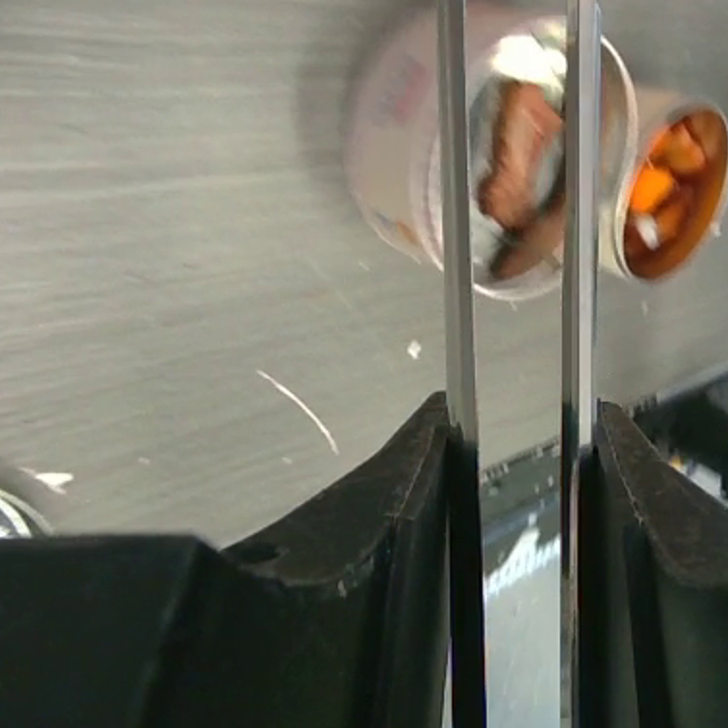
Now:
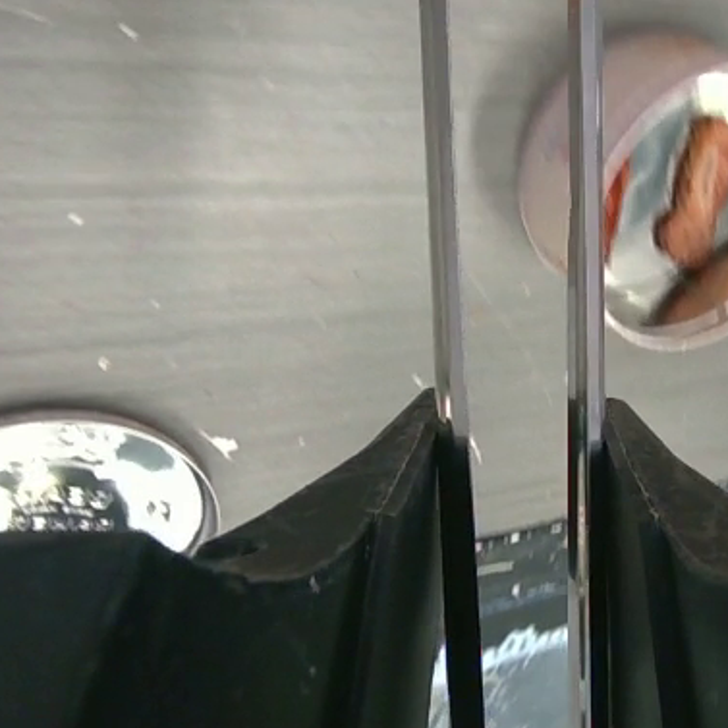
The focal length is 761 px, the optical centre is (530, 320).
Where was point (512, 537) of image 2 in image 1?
hidden
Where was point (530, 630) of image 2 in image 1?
hidden
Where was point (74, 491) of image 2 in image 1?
out of view
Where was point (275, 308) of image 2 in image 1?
[101, 312]
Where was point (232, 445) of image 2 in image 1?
[65, 477]
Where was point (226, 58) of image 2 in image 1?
[16, 29]
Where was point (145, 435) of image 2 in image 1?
out of view
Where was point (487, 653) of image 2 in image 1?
hidden
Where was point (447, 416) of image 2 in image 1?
on the gripper
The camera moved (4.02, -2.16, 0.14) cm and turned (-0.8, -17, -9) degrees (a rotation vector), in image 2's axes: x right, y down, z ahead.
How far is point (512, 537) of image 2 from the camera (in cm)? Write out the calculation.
Match in image 1: hidden, so can't triangulate
Estimated depth ≈ 49.0 cm
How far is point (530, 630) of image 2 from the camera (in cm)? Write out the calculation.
Match in image 1: hidden, so can't triangulate
Estimated depth ≈ 54.4 cm
